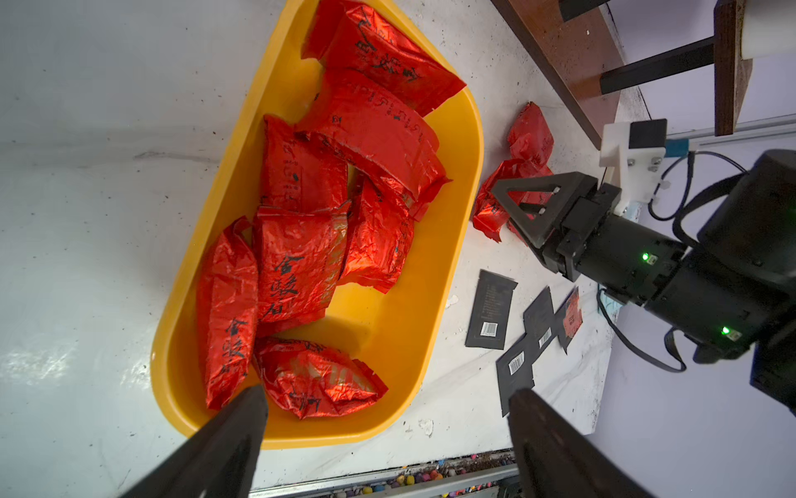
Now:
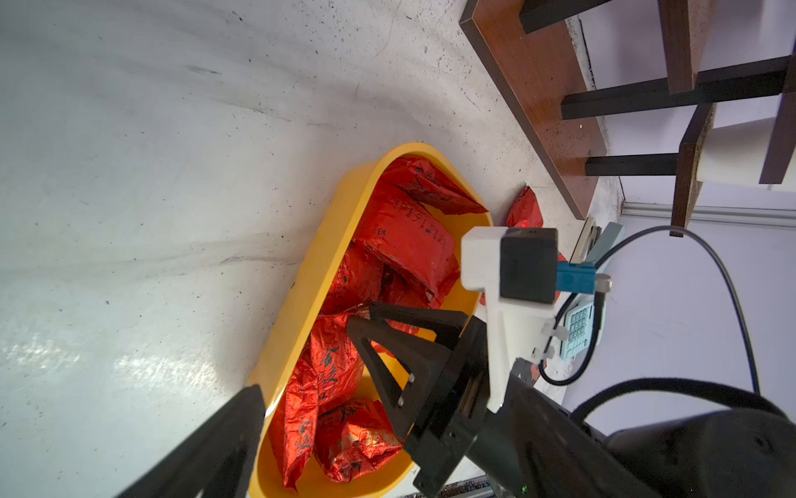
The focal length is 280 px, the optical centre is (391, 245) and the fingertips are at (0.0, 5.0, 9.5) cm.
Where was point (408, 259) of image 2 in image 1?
[376, 151]
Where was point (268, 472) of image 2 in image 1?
[184, 376]
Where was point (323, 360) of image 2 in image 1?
[279, 266]
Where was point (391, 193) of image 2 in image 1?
[346, 76]
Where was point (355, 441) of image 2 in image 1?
[316, 376]
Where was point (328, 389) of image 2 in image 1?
[285, 303]
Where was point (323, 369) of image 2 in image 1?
[279, 277]
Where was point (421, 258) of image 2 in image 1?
[392, 150]
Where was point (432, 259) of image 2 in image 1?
[407, 152]
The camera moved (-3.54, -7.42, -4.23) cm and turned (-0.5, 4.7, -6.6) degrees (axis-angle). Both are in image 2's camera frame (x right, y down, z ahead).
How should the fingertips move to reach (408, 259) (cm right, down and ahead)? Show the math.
In image 1: (376, 151)
Lens distortion: small
Corrected for the turn = (376, 151) rotated by (0.5, -4.7, 6.6) degrees = (364, 145)
Parallax in y = 145 − 259 = -114 px
Pixels from centre = 145 − 245 = -100 px
Depth = (focal length × move down − pixels from centre × move ahead) / parallax = (280 × (-7.42) − (-100) × (-4.23)) / (-114) = (-2077.6 − 423) / (-114) = -2500.6 / (-114) = 21.9 cm
Right of the camera = (x − centre x) × depth / focal length = (408 − 391) × 21.9 / 280 = 1.3 cm
Down from the camera = (y − centre y) × depth / focal length = (259 − 245) × 21.9 / 280 = 1.1 cm
From the fingertips = (right, down, depth) − fingertips = (1.3, 1.1, 21.9) − (0.0, 5.0, 9.5) = (1.3, -3.9, 12.4) cm
Between the fingers? no
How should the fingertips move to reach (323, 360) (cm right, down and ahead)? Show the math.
In image 1: (279, 266)
Lens distortion: small
Corrected for the turn = (279, 266) rotated by (0.5, -4.7, 6.6) degrees = (250, 249)
Parallax in y = 249 − 360 = -111 px
Pixels from centre = 249 − 245 = 4 px
Depth = (focal length × move down − pixels from centre × move ahead) / parallax = (280 × (-7.42) − 4 × (-4.23)) / (-111) = (-2077.6 − (-16.92)) / (-111) = -2060.68 / (-111) = 18.6 cm
Right of the camera ≈ -4.5 cm
Down from the camera ≈ 7.1 cm
From the fingertips = (right, down, depth) − fingertips = (-4.5, 7.1, 18.6) − (0.0, 5.0, 9.5) = (-4.5, 2.1, 9.1) cm
Between the fingers? no
